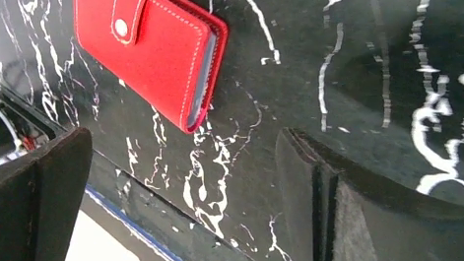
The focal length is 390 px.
(1) Which way, and how far, should the hand shift sideways to be centered on the red holder seen at (150, 47) (centimetres)?
Solution: Something like 2.1 centimetres to the left.
(2) Along the approach direction, how far is the red holder seen at (150, 47) past the fingertips (centimetres)?
Solution: 7.2 centimetres or so.
